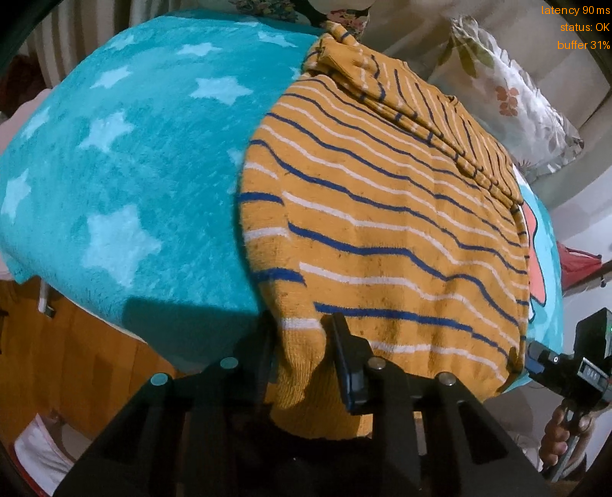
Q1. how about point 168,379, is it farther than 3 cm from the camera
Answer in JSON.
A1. {"result": true}

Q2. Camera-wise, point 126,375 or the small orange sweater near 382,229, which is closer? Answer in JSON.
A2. {"result": "small orange sweater near 382,229"}

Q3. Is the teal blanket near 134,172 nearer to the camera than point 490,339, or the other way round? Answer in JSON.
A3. {"result": "teal blanket near 134,172"}

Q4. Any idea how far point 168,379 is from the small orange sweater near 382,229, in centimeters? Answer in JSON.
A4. {"result_cm": 14.3}

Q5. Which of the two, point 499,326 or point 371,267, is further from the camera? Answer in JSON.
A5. {"result": "point 499,326"}

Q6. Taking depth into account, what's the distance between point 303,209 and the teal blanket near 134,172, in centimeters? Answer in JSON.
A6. {"result_cm": 11.7}

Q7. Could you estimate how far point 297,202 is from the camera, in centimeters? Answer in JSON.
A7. {"result_cm": 14.2}

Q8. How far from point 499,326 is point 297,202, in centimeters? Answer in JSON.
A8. {"result_cm": 22.2}

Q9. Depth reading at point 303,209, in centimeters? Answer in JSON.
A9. {"result_cm": 14.2}

